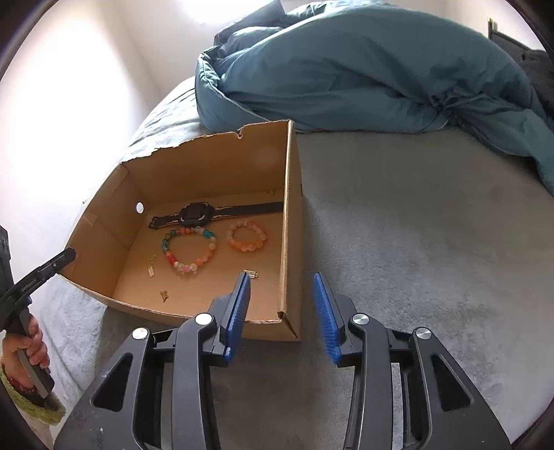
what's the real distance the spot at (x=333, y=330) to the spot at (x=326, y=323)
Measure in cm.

Looks like 1.0 centimeters.

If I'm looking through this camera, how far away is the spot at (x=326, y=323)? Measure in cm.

Close to 8.2 centimeters.

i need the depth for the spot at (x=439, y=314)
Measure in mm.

That's 165 millimeters.

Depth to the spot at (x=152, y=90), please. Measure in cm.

Looks like 145.9 centimeters.

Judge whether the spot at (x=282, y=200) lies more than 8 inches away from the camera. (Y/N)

Y.

